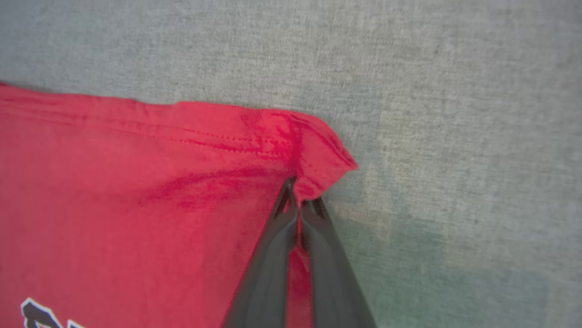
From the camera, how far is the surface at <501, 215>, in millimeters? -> Maybe 71 millimeters.
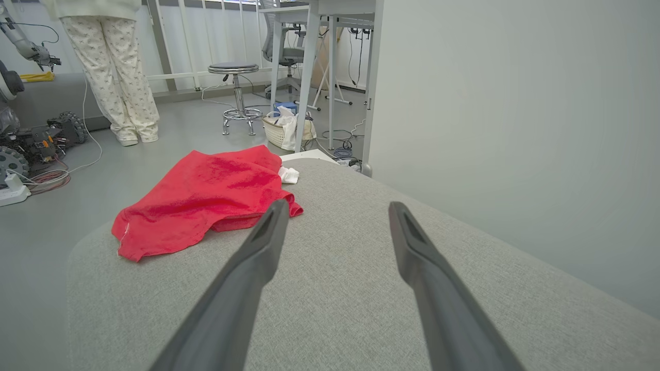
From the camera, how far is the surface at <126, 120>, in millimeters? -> Maybe 1582 millimeters.
